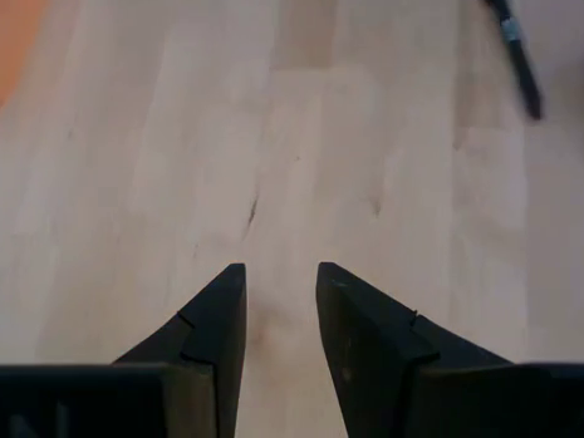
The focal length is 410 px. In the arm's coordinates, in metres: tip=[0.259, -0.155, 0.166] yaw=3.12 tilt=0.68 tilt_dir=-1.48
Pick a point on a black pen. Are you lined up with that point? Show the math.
Black pen: pixel (510, 30)
Where the gripper would land if lowered vertically: (282, 328)
Gap right in the image ~ 0.179 m
Gap up in the image ~ 0.214 m
Image right, in the arm's axes = (cos(yaw), sin(yaw)) = (cos(3.12), sin(3.12)) = (-1.000, 0.022)
Image up, in the arm's axes = (-sin(yaw), cos(yaw)) = (-0.022, -1.000)
Move = gap right * image right + gap up * image up = 0.179 * (-1.000, 0.022) + 0.214 * (-0.022, -1.000) = (-0.184, -0.210) m
Target = tip + move = (0.259, -0.155) + (-0.184, -0.210) = (0.075, -0.365) m
Distance to move = sqrt((-0.184)**2 + (-0.210)**2) = 0.279 m
Lined up (within 0.02 m)? 0.279 >= 0.02, so no
